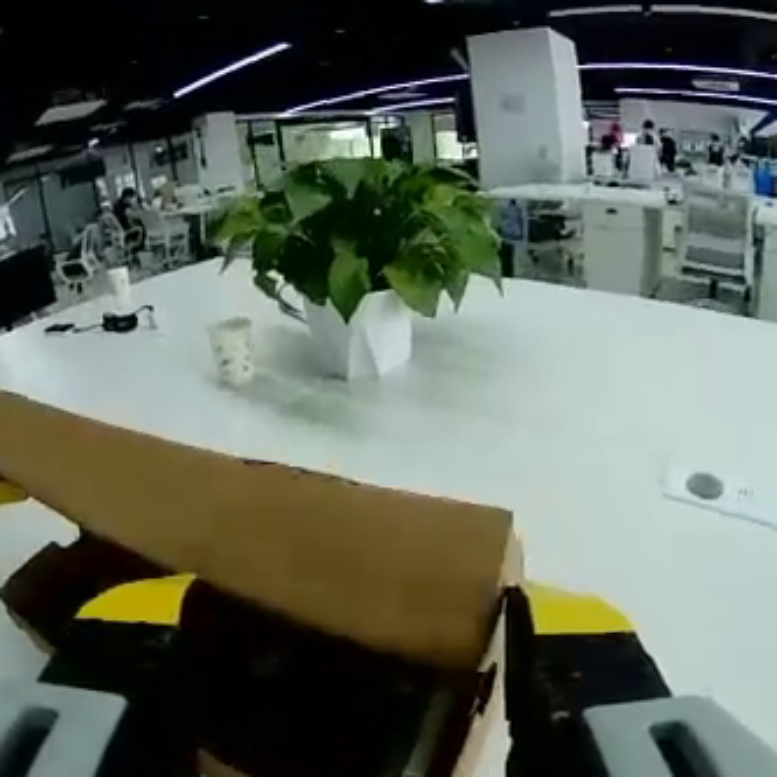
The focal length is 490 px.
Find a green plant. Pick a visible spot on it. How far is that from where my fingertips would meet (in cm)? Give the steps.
Where the fingertips would meet: at (393, 558), depth ≈ 12.8 cm
Green plant: at (344, 229), depth ≈ 56.8 cm
Forward = object depth - fingertip depth = 56.8 - 12.8 = 44.0 cm
Right of the fingertips ≈ -2.1 cm
Down from the fingertips ≈ -20.6 cm
Total distance = √(forward² + right² + down²) = √(44.0² + (-2.1)² + (-20.6)²) = 48.6 cm
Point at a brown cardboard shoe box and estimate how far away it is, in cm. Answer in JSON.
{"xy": [117, 486], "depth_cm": 14.5}
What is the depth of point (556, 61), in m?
4.362
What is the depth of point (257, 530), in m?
0.120
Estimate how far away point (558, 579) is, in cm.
31.7
